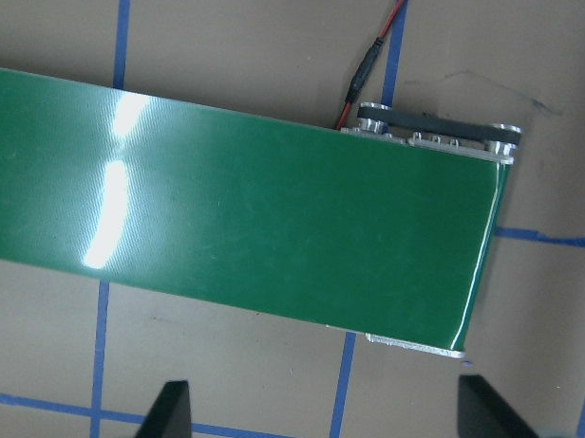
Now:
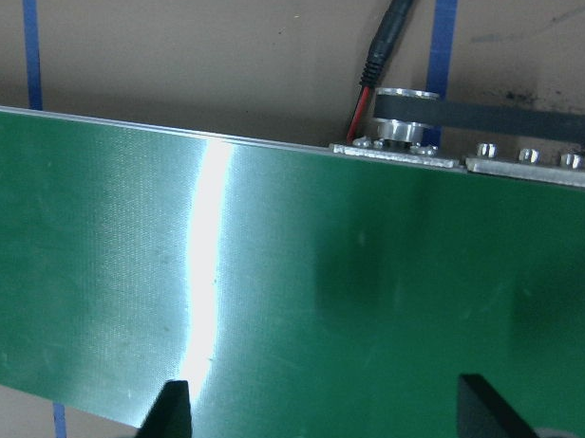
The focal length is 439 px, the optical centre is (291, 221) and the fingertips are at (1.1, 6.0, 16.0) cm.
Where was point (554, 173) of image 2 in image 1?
[447, 146]
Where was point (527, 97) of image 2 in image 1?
[432, 115]
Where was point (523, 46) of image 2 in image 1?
[431, 88]
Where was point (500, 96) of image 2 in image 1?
[419, 113]
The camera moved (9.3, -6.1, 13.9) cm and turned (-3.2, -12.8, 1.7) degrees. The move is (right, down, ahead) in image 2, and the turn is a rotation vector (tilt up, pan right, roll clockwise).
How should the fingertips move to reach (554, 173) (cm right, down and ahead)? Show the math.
In image 1: (447, 146)
Lens distortion: small
Without the rotation = (447, 146) rotated by (3.2, 12.8, -1.7) degrees = (569, 103)
Shift in y = 103 − 173 = -70 px
Pixels from centre = 103 − 221 = -118 px
Depth = (focal length × move down − pixels from centre × move ahead) / shift = (439 × (-6.1) − (-118) × 13.9) / (-70) = (-2677.9 − (-1640.2)) / (-70) = -1037.7 / (-70) = 14.8 cm
Right of the camera = (x − centre x) × depth / focal length = (554 − 291) × 14.8 / 439 = 8.9 cm
Down from the camera = (y − centre y) × depth / focal length = (173 − 221) × 14.8 / 439 = -1.6 cm
Offset = (right, down, depth) − fingertips = (8.9, -1.6, 14.8) − (1.1, 6.0, 16.0) = (7.8, -7.6, -1.2) cm
Between the fingers? no
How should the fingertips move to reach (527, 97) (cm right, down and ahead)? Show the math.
In image 1: (432, 115)
Lens distortion: small
Without the rotation = (432, 115) rotated by (3.2, 12.8, -1.7) degrees = (550, 69)
Shift in y = 69 − 97 = -28 px
Pixels from centre = 69 − 221 = -152 px
Depth = (focal length × move down − pixels from centre × move ahead) / shift = (439 × (-6.1) − (-152) × 13.9) / (-28) = (-2677.9 − (-2112.8)) / (-28) = -565.1 / (-28) = 20.2 cm
Right of the camera = (x − centre x) × depth / focal length = (527 − 291) × 20.2 / 439 = 10.9 cm
Down from the camera = (y − centre y) × depth / focal length = (97 − 221) × 20.2 / 439 = -5.7 cm
Offset = (right, down, depth) − fingertips = (10.9, -5.7, 20.2) − (1.1, 6.0, 16.0) = (9.8, -11.7, 4.2) cm
Between the fingers? no
